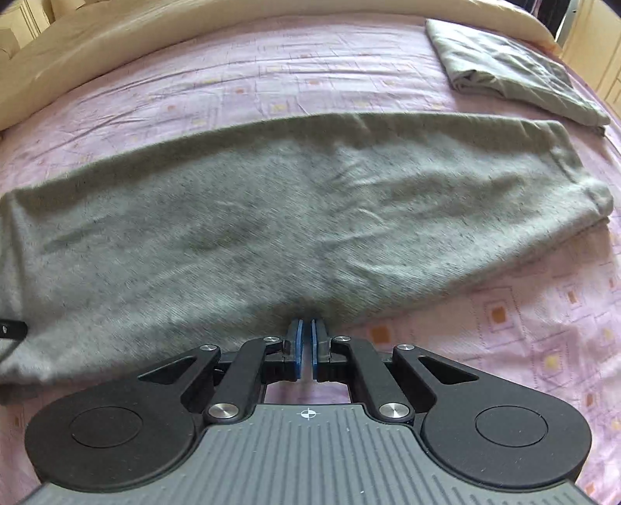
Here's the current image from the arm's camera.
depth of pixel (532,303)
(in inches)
6.2 inches

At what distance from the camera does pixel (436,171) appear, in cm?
20.3 centimetres

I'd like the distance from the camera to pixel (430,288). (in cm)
16.5 centimetres

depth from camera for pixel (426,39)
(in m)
0.342 metres

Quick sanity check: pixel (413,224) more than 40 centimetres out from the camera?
no

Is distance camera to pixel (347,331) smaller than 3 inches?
no

